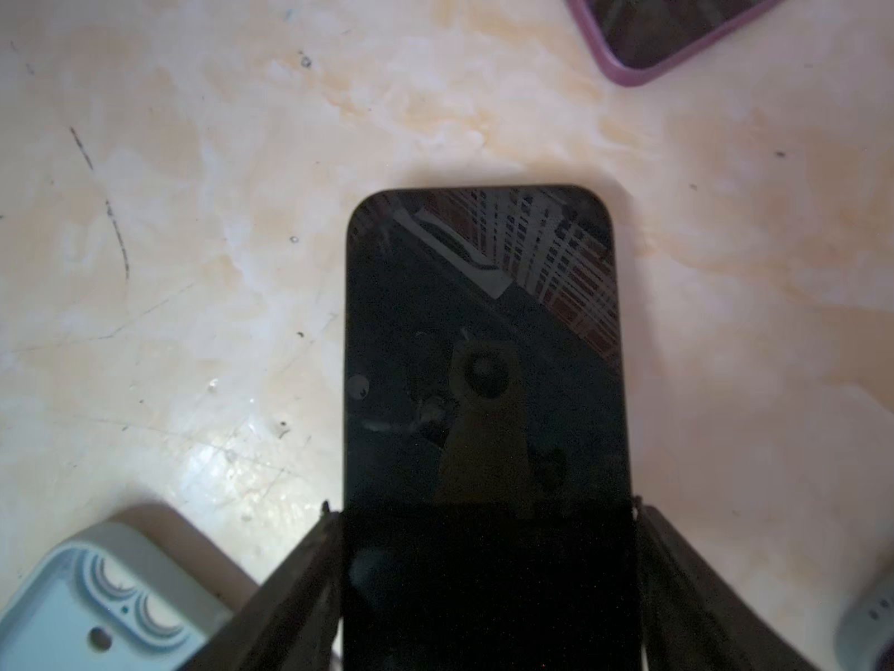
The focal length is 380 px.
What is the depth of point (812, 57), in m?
0.12
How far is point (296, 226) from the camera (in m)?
0.12
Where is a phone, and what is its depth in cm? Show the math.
Position in the image: (491, 506)
Edge pixels: (344, 428), (625, 427)
Span in pixels = sqrt((625 - 344)**2 + (428 - 427)**2) = 281 px
Physical span ~ 6.9 cm
Distance from the camera = focal length * physical span / span in pixels = 380 * 6.9 / 281 = 9.3 cm
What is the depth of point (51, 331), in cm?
11.6
